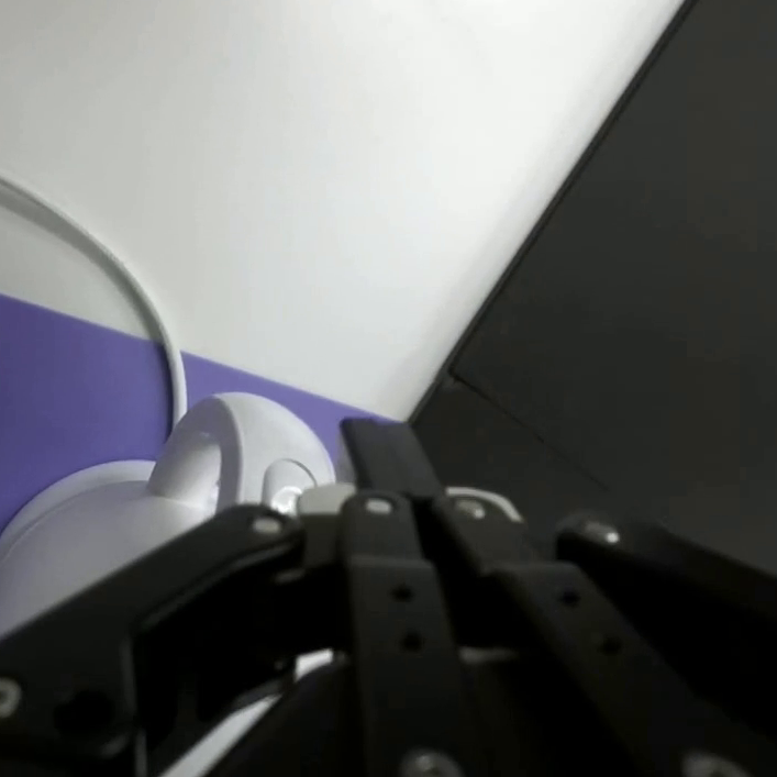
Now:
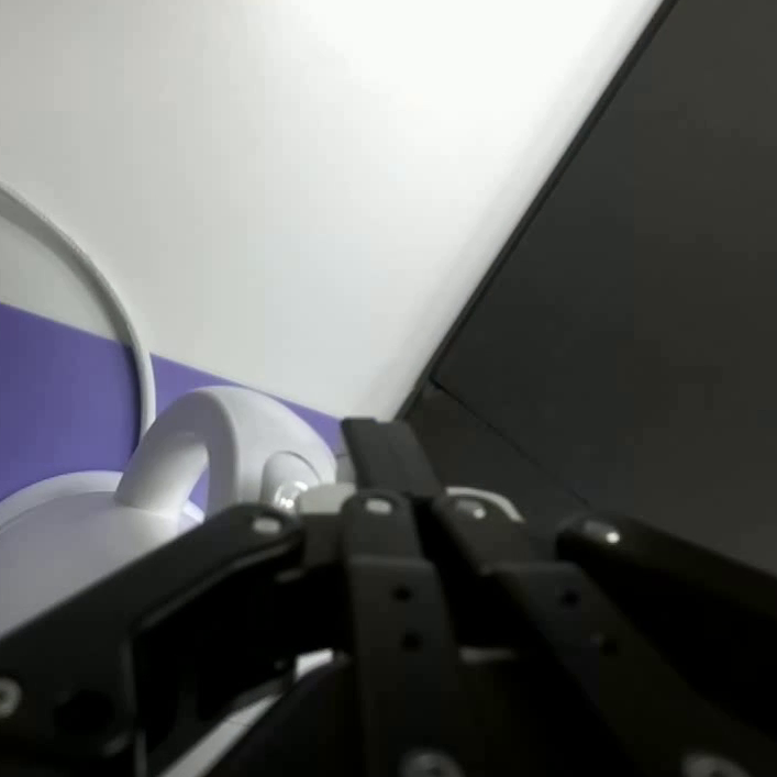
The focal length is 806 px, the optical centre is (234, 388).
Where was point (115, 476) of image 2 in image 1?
[149, 466]
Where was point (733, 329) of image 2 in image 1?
[761, 316]
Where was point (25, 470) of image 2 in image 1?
[68, 460]
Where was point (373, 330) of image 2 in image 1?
[394, 324]
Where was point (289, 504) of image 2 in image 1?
[288, 507]
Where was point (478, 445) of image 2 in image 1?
[498, 433]
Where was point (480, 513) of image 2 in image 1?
on the gripper
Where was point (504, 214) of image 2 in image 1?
[525, 209]
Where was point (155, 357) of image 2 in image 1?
[185, 355]
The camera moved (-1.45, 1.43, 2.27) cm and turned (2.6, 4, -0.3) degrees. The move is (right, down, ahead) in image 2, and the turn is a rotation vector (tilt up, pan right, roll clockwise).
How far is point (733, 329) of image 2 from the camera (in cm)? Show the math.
Match in image 1: (761, 316)
Lens distortion: small
Without the rotation = (761, 316) rotated by (-2.6, -4, 0.3) degrees = (683, 357)
Shift in x = 683 - 733 = -50 px
Pixels from centre = 683 - 234 = 449 px
Depth = (focal length * move right - pixels from centre * move ahead) / shift = (806 * (-1.45) - 449 * 2.27) / (-50) = (-1168.7 - 1019.23) / (-50) = -2187.93 / (-50) = 43.8 cm
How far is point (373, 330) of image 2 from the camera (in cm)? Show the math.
Match in image 1: (394, 324)
Lens distortion: small
Without the rotation = (394, 324) rotated by (-2.6, -4, 0.3) degrees = (336, 362)
Shift in x = 336 - 373 = -37 px
Pixels from centre = 336 - 234 = 102 px
Depth = (focal length * move right - pixels from centre * move ahead) / shift = (806 * (-1.45) - 102 * 2.27) / (-37) = (-1168.7 - 231.54) / (-37) = -1400.24 / (-37) = 37.8 cm
